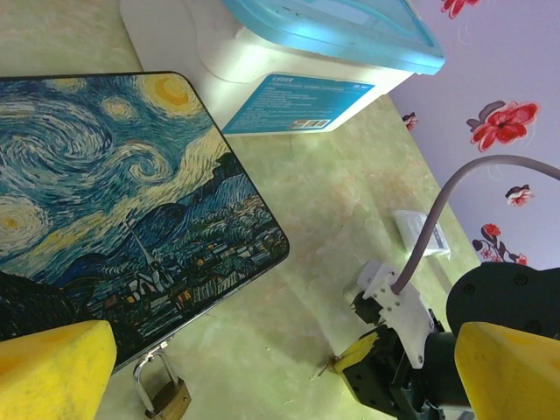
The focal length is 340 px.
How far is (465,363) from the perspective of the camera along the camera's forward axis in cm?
8.9

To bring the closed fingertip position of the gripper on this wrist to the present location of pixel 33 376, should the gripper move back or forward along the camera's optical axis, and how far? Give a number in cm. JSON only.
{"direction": "back", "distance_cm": 3.0}

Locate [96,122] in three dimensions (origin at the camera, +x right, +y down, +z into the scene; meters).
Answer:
(-0.118, -0.056, 0.219)

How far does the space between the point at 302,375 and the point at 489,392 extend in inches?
10.61

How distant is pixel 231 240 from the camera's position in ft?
0.785

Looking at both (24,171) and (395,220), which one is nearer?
(24,171)

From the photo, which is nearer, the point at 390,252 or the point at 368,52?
the point at 368,52

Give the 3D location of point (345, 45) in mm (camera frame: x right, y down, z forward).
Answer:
(52, -132, 275)

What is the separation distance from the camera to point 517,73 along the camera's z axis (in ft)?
2.047

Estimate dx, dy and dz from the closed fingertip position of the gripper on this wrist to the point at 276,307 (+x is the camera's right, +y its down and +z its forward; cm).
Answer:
(-0.4, 6.7, 24.5)

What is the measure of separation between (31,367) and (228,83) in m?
0.264

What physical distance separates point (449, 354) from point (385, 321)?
51 millimetres

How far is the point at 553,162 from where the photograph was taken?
23.74 inches

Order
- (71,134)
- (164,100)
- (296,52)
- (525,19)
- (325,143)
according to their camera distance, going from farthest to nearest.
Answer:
(525,19)
(325,143)
(296,52)
(164,100)
(71,134)

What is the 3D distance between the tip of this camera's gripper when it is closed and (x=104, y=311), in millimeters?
124

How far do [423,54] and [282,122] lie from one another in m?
0.172

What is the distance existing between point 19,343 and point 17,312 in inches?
4.01

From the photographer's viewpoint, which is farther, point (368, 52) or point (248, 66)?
point (368, 52)

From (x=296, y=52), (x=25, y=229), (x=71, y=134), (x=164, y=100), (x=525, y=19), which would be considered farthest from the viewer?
(x=525, y=19)

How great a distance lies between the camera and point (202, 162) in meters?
0.255

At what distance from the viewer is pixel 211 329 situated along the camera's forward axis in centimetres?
29.2

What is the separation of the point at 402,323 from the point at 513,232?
53.7cm

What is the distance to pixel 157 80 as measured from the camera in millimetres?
265

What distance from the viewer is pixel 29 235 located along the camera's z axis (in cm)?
17.1

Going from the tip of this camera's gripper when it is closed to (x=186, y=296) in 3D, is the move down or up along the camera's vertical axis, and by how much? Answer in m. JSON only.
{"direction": "down", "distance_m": 0.022}

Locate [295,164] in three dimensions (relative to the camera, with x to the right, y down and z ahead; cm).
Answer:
(2.0, -6.0, 45.5)

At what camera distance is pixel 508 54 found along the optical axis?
2.062 feet
